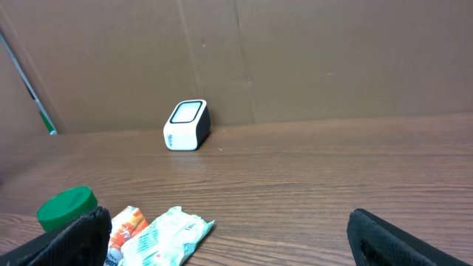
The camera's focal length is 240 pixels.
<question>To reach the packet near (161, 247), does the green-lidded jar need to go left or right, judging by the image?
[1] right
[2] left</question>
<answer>[1]</answer>
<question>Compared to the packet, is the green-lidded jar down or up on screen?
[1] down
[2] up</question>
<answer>[2]</answer>
